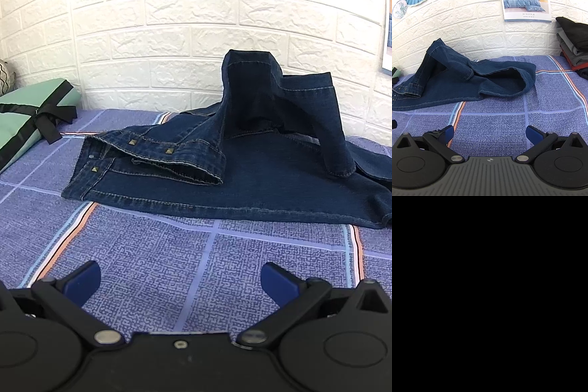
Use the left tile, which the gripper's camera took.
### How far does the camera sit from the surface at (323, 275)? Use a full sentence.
The distance between the lens and the surface at (323, 275) is 8.6 inches.

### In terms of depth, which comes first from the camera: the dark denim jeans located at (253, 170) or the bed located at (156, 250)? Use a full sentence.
The nearer to the camera, of the dark denim jeans located at (253, 170) and the bed located at (156, 250), is the bed.

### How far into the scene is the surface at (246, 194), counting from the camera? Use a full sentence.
From where the picture was taken, the surface at (246, 194) is about 12.1 inches away.

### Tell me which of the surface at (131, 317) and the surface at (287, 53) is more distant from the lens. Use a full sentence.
Looking at the surface at (131, 317) and the surface at (287, 53), the one further back is the surface at (287, 53).

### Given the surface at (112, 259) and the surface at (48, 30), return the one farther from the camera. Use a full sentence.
Of the two, the surface at (112, 259) and the surface at (48, 30), the farther is the surface at (48, 30).

